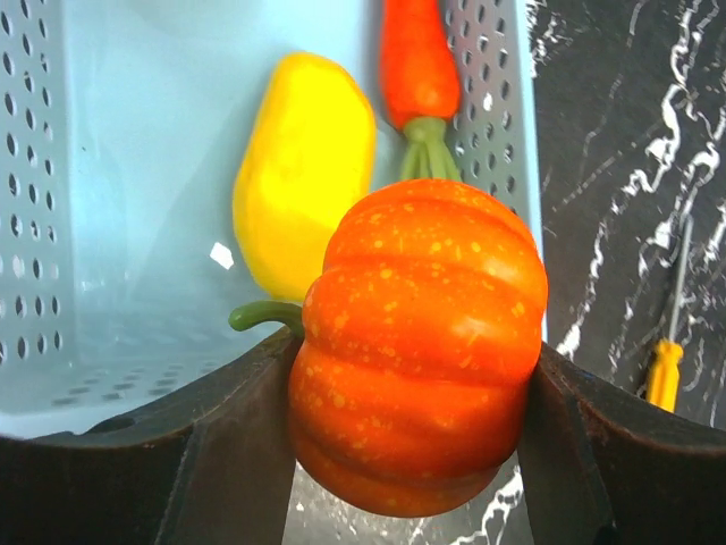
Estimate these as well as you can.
(1) In the real world, how wide is the orange pumpkin?
a: 1 centimetre
b: 2 centimetres
c: 5 centimetres
Solution: c
(2) Out of the orange pumpkin and the carrot, which is closer in?
a: the carrot
b: the orange pumpkin
Solution: b
(3) How far does the blue basket at (56, 170) sit from the orange pumpkin at (420, 340)?
a: 14 centimetres
b: 21 centimetres
c: 32 centimetres
d: 48 centimetres
Solution: b
(4) Report the longest visible dimension of the orange pumpkin.
a: 8 centimetres
b: 5 centimetres
c: 11 centimetres
Solution: a
